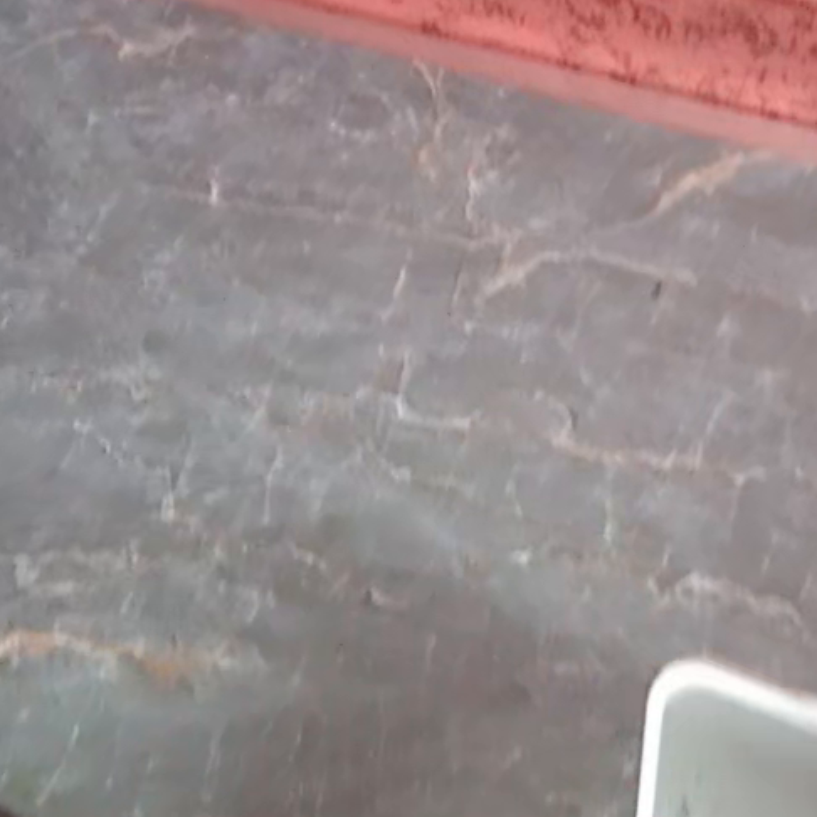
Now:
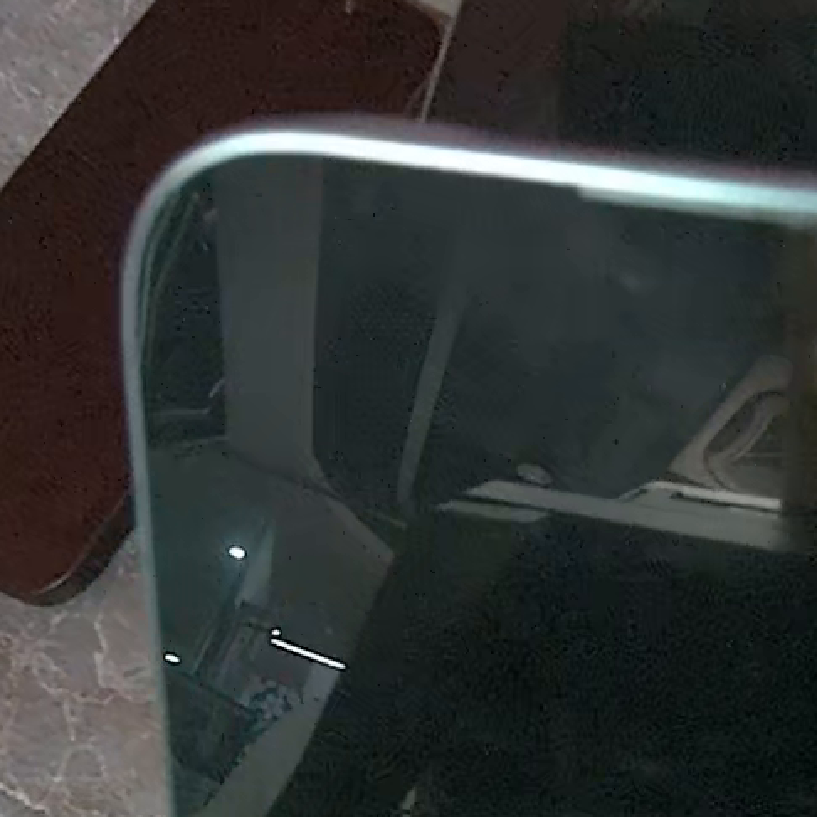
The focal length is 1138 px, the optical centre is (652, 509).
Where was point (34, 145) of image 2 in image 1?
out of view
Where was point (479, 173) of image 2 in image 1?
moved
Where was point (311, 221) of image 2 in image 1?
moved
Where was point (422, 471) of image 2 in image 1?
moved
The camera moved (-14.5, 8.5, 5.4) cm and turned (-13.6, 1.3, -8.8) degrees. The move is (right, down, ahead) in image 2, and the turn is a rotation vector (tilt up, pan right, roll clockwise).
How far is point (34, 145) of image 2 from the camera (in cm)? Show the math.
Same point in image 1: out of view, so can't triangulate
Estimated depth: about 25.6 cm
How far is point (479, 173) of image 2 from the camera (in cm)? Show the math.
Same point in image 1: it moved, so can't triangulate
Estimated depth: about 6.1 cm
